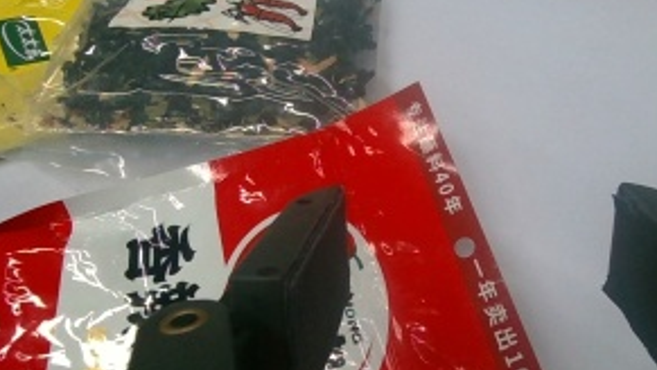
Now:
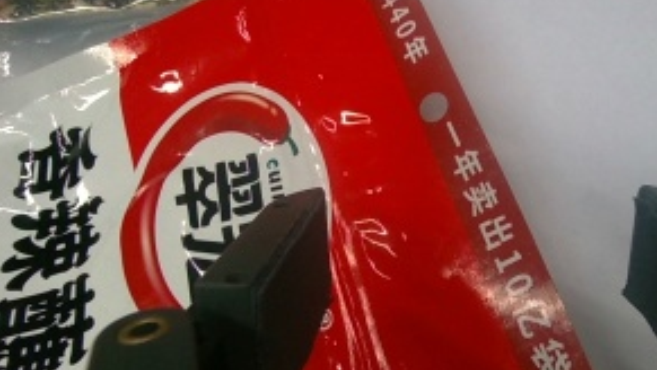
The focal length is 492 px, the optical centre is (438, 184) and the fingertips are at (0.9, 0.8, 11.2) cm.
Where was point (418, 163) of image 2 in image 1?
[452, 286]
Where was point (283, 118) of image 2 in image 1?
[350, 240]
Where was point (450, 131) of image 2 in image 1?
[476, 266]
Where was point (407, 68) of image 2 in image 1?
[446, 217]
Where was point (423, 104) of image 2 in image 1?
[457, 244]
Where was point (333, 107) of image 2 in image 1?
[390, 237]
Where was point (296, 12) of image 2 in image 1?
[363, 162]
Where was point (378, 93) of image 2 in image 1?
[424, 232]
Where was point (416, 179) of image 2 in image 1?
[450, 297]
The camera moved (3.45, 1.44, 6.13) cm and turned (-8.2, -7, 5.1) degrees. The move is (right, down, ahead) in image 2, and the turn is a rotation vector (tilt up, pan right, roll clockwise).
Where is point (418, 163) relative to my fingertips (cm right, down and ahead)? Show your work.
Same point in image 1: (452, 286)
Lens distortion: small
Corrected for the turn = (452, 286) rotated by (8.2, 7, -5.1) degrees = (518, 211)
Shift in x = 518 - 418 = 100 px
Pixels from centre = 518 - 438 = 80 px
Depth = (focal length · move right - pixels from centre · move ahead) / shift = (492 · 3.45 - 80 · 6.13) / 100 = (1697.4 - 490.4) / 100 = 1207 / 100 = 12.1 cm
Right of the camera = (x - centre x) · depth / focal length = (418 - 438) · 12.1 / 492 = -0.5 cm
Down from the camera = (y - centre y) · depth / focal length = (163 - 184) · 12.1 / 492 = -0.5 cm
From the fingertips = (right, down, depth) - fingertips = (-0.5, -0.5, 12.1) - (0.9, 0.8, 11.2) = (-1.4, -1.3, 0.9) cm
Between the fingers? maybe
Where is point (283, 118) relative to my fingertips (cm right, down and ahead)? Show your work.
Same point in image 1: (350, 240)
Lens distortion: small
Corrected for the turn = (350, 240) rotated by (8.2, 7, -5.1) degrees = (414, 174)
Shift in x = 414 - 283 = 131 px
Pixels from centre = 414 - 438 = -24 px
Depth = (focal length · move right - pixels from centre · move ahead) / shift = (492 · 3.45 - (-24) · 6.13) / 131 = (1697.4 - (-147.12)) / 131 = 1844.52 / 131 = 14.1 cm
Right of the camera = (x - centre x) · depth / focal length = (283 - 438) · 14.1 / 492 = -4.4 cm
Down from the camera = (y - centre y) · depth / focal length = (118 - 184) · 14.1 / 492 = -1.9 cm
From the fingertips = (right, down, depth) - fingertips = (-4.4, -1.9, 14.1) - (0.9, 0.8, 11.2) = (-5.3, -2.7, 2.9) cm
Between the fingers? no
